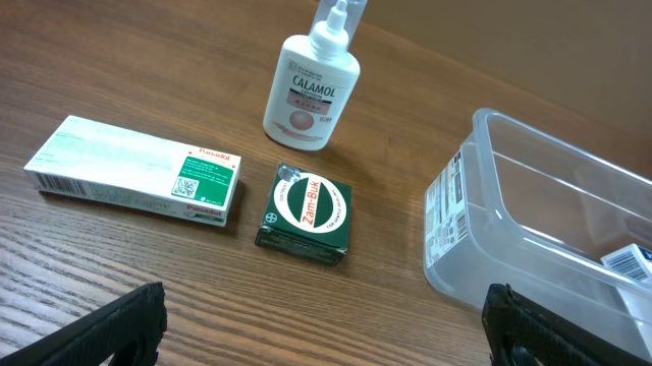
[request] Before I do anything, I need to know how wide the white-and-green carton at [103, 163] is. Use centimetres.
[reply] Roughly 5.1 centimetres.
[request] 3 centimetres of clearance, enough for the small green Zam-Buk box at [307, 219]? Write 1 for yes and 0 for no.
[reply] 0
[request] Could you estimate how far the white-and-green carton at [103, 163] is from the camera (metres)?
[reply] Roughly 0.208 metres from the viewpoint.
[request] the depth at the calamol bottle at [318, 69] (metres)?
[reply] Estimated at 0.243 metres.
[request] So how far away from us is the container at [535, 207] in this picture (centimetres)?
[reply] Around 32.5 centimetres.
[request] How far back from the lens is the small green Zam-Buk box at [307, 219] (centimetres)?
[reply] It's 23.2 centimetres away.
